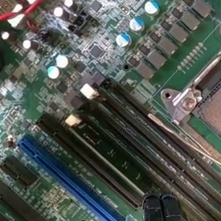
**What is the distance between the camera and the spot at pixel (181, 70)?
[a] 20.1 cm
[b] 36.2 cm**
[a]

**depth of the spot at pixel (125, 92)
[a] 5.7 cm
[b] 20.3 cm
[c] 10.8 cm**
[b]

**what depth is the spot at pixel (178, 182) at
[a] 45.1 cm
[b] 20.9 cm
[c] 210.5 cm
[d] 97.4 cm**
[b]

**How far do you reckon the spot at pixel (178, 182) is from the spot at pixel (181, 70)?
[a] 7.4 cm
[b] 10.9 cm
[c] 5.0 cm**
[a]

**Which of the spot at pixel (106, 189) or the spot at pixel (177, 134) is the shorter distance from the camera?
[a] the spot at pixel (106, 189)
[b] the spot at pixel (177, 134)**
[b]

**Give me the range from the camera to the spot at pixel (205, 215).
[a] 20.8 cm
[b] 34.3 cm**
[a]

**Report the depth value at the spot at pixel (105, 129).
[a] 15.0 cm
[b] 21.1 cm
[c] 10.6 cm**
[b]

